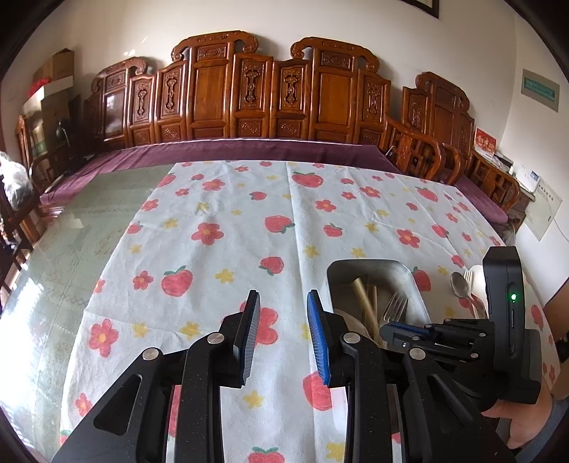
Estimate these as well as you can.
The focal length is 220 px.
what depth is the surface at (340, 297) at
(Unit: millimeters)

284 millimeters.

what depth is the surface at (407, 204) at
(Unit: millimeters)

492 millimeters.

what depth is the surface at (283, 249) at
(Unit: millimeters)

347 millimeters.

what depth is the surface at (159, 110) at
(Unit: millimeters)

984 millimeters.

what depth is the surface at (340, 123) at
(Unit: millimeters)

1088 millimeters.

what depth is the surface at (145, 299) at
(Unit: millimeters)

256 millimeters.

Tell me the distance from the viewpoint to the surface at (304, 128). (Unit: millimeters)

1104 millimeters.

